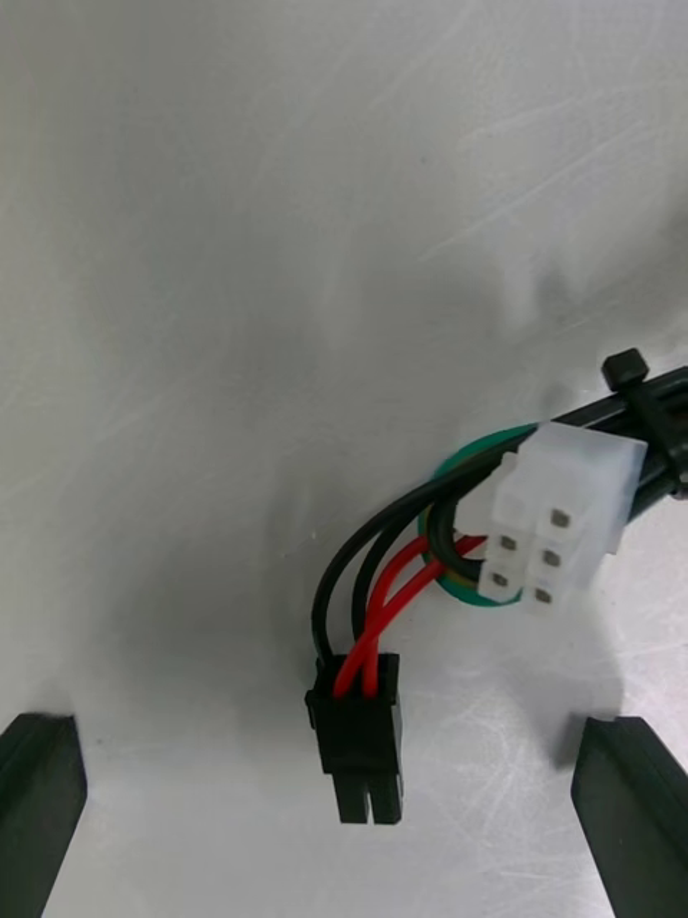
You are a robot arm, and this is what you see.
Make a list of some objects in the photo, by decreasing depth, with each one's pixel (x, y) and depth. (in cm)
- black cable connector: [359, 736]; 8.8 cm
- black cable tie: [625, 372]; 6.9 cm
- white plastic connector: [566, 498]; 5.3 cm

